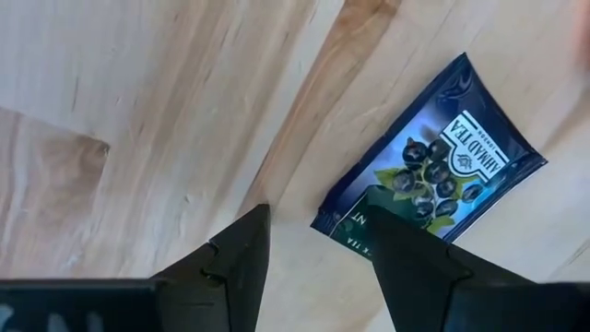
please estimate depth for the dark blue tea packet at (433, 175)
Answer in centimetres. 10.2 cm from the camera.
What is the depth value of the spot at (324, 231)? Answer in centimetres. The depth is 10.7 cm.
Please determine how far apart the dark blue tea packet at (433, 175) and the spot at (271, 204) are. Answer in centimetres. My estimate is 5.6 cm.
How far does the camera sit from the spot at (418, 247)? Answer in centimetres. About 7.4 cm from the camera.
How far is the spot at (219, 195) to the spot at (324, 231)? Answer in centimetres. Roughly 3.9 cm.
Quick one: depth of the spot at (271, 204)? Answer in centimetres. 9.9 cm or so.
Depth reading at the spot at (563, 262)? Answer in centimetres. 14.8 cm or so.
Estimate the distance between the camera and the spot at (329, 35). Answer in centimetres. Approximately 7.9 cm.
